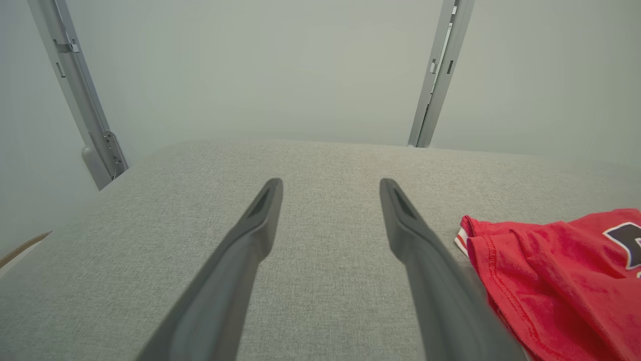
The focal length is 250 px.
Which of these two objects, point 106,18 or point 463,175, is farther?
point 106,18

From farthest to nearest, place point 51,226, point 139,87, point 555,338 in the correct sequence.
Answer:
point 139,87 > point 51,226 > point 555,338

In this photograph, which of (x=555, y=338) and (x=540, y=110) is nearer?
(x=555, y=338)

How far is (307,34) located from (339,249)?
0.587 metres

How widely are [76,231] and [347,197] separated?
32.3 centimetres

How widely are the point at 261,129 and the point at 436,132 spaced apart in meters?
0.555

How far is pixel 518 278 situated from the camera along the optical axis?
0.657 ft

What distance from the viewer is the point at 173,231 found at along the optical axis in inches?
10.43

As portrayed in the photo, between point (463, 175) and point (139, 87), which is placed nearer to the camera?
point (463, 175)

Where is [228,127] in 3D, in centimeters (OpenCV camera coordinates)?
(-29.5, -14.4, 77.5)

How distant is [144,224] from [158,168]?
0.141m

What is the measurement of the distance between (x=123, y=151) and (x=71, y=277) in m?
0.774

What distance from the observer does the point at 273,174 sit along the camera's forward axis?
36.3cm

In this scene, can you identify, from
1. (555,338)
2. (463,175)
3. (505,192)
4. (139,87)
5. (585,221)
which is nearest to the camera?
(555,338)

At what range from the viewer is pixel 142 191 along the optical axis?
0.330 metres

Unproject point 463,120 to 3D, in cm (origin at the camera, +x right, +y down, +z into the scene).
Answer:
(43.9, -16.0, 75.0)

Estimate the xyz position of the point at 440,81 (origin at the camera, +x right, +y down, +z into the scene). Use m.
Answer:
(0.341, -0.260, 0.694)

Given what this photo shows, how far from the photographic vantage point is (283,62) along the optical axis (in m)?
0.674

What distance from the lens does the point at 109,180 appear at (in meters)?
0.752

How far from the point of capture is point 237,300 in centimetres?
6.5

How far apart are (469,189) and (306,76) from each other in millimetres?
520

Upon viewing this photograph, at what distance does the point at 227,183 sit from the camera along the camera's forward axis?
342mm

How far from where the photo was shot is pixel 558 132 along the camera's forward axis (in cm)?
74.8
